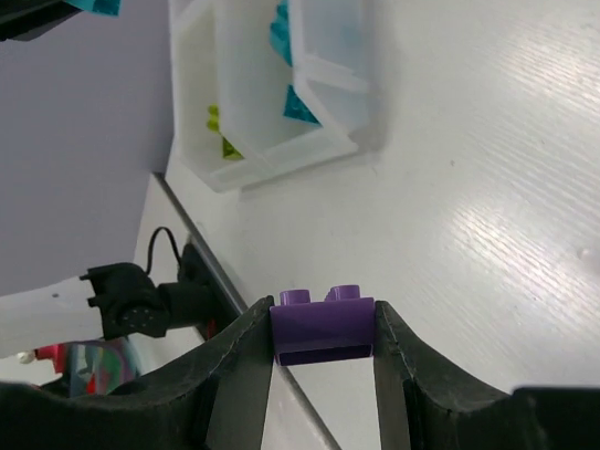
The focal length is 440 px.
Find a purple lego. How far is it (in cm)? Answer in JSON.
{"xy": [335, 328], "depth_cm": 13.2}
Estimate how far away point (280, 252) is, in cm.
48.1
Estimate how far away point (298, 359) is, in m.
0.140
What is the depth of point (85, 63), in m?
0.611
